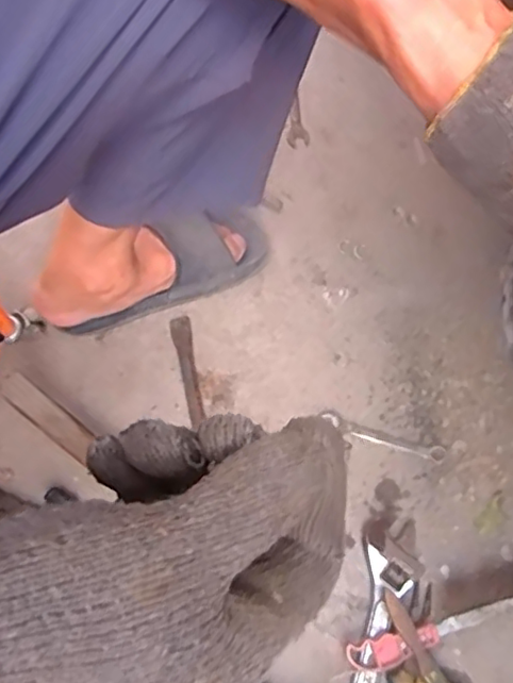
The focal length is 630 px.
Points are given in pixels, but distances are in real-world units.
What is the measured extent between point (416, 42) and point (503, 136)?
0.205ft

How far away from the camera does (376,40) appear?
1.039 feet

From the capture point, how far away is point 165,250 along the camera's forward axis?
2.400ft

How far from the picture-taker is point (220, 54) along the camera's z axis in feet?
1.424

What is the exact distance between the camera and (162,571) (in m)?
0.159

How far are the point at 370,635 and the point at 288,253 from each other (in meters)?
0.449

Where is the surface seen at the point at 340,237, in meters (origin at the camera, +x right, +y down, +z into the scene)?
(0.107, -0.132, 0.817)

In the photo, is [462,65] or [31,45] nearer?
[462,65]

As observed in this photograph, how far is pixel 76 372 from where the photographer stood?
734 mm

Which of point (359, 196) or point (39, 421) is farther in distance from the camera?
point (359, 196)

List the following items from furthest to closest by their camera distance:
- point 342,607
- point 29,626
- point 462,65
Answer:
point 342,607 → point 462,65 → point 29,626

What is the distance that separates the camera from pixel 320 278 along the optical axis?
0.789m

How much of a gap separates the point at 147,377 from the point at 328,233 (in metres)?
0.294

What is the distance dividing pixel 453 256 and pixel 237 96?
0.406 m

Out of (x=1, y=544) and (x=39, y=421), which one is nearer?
(x=1, y=544)

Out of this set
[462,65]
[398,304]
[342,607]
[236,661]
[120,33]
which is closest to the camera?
[236,661]

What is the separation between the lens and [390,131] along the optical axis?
0.878 meters

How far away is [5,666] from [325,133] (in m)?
0.825

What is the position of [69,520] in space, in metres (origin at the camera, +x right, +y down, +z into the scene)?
(-0.049, 0.047, 0.165)

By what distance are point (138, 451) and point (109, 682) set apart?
7.3 centimetres

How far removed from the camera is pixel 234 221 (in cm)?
78.8

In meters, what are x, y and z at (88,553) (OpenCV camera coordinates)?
(-0.042, 0.053, 0.158)

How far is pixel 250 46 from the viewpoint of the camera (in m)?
0.431
